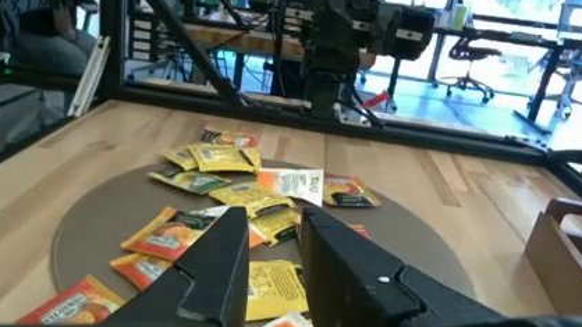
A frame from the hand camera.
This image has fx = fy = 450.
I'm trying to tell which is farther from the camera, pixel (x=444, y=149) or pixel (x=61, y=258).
pixel (x=444, y=149)
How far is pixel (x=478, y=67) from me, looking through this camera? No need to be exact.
4.45 metres
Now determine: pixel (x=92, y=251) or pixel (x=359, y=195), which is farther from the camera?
pixel (x=359, y=195)
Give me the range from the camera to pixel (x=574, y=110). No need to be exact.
4.52 metres
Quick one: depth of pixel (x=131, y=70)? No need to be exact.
0.79 metres
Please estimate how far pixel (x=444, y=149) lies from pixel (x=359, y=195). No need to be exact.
0.29 metres
